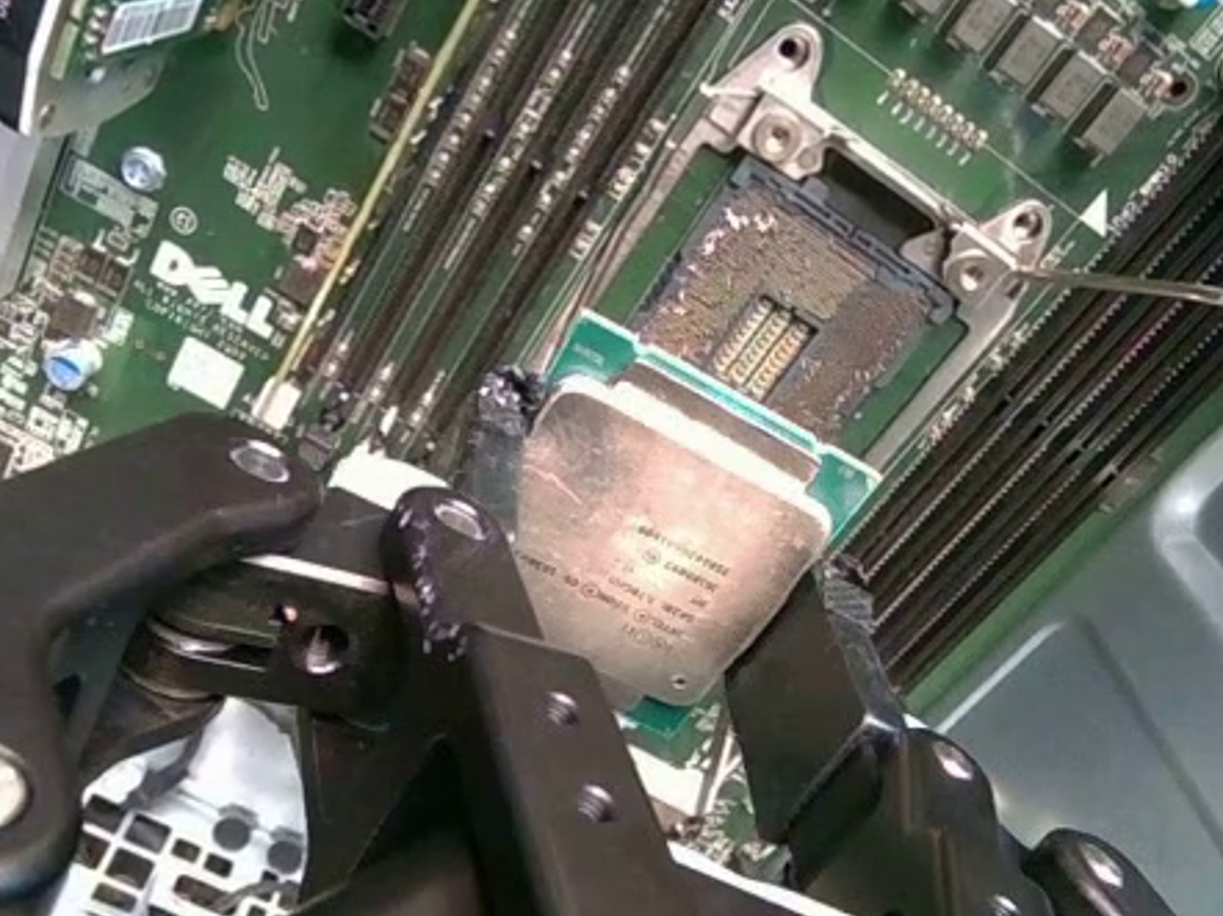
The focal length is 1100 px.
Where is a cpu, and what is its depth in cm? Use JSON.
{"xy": [668, 507], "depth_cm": 13.2}
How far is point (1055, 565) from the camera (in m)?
0.247
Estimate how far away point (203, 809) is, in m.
0.315
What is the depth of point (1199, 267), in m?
0.210
